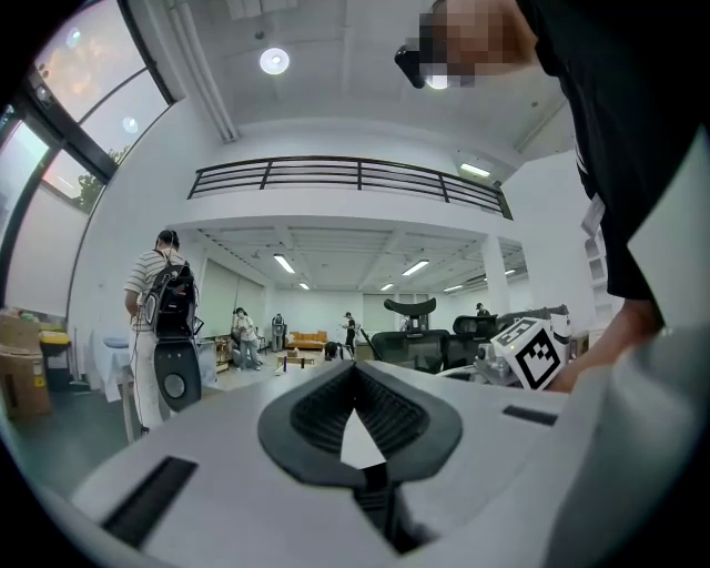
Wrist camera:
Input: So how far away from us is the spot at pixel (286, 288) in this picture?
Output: about 6.22 m
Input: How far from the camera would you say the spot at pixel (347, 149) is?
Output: about 2.77 m
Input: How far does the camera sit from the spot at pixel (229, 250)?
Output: about 3.55 m
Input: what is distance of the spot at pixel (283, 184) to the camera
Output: about 2.36 m
